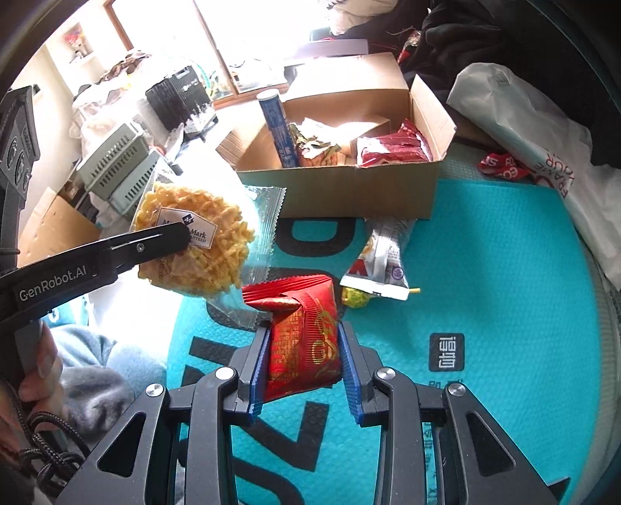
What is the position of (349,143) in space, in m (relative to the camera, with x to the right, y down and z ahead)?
(0.066, -0.185, 0.325)

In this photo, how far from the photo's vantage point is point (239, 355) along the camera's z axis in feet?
0.288

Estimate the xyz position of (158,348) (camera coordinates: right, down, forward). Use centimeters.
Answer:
(-20.5, 11.5, 27.1)

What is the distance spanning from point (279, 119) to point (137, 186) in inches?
51.66

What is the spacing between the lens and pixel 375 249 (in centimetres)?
21.2

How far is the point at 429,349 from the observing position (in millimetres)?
194

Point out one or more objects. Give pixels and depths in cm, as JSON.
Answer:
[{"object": "silver snack packet", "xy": [382, 256], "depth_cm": 20.8}, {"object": "red snack packet", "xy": [303, 334], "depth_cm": 9.4}, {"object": "small yellow-green sweet", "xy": [355, 297], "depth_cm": 21.9}]

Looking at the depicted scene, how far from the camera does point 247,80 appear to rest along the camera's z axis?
1.945 meters

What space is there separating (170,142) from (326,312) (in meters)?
1.895

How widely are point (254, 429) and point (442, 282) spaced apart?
243mm

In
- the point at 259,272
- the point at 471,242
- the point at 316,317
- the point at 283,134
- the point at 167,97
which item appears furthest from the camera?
the point at 167,97

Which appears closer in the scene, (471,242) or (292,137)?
(471,242)

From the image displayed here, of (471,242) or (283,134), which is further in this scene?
(283,134)

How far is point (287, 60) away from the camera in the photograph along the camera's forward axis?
0.964 meters

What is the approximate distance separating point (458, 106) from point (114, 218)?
2.033 meters

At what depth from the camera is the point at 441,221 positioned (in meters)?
0.256

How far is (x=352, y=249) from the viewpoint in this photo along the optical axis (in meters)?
0.270

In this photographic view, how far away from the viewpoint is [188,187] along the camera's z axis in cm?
14.0
